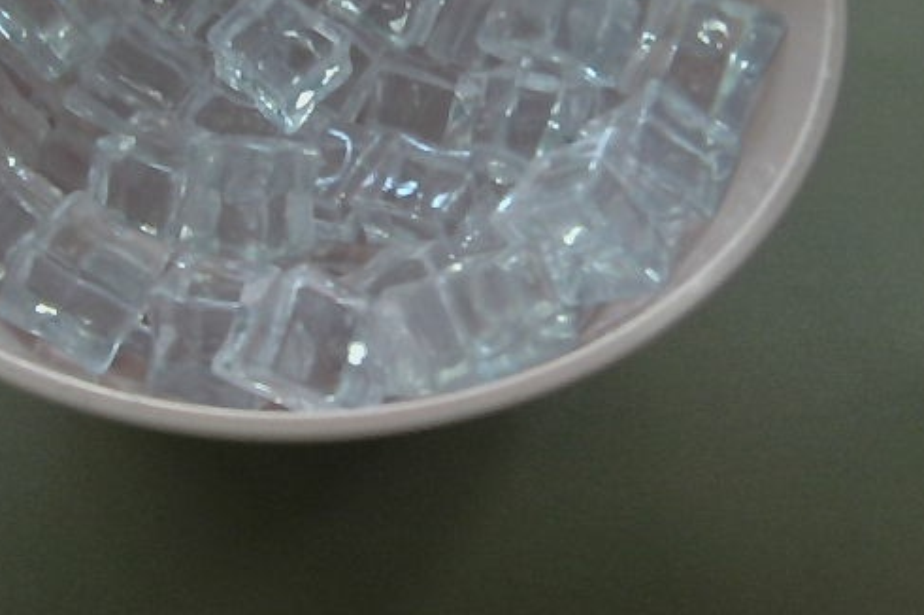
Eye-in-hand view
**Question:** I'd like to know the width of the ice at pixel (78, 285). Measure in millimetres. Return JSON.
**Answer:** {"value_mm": 27}

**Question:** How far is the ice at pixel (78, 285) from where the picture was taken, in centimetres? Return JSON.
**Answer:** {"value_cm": 16.7}

